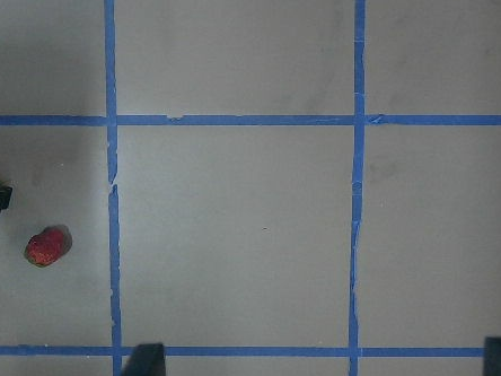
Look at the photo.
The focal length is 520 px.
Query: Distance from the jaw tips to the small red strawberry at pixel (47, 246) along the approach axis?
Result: Roughly 33.8 centimetres.
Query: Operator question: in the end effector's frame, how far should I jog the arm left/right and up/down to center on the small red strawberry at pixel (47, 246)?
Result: The in-plane displacement from the gripper axis to the small red strawberry at pixel (47, 246) amounts to 24.1 centimetres to the left and 5.7 centimetres down.
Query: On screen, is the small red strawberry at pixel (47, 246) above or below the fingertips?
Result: In the photo, the small red strawberry at pixel (47, 246) is above the fingertips.
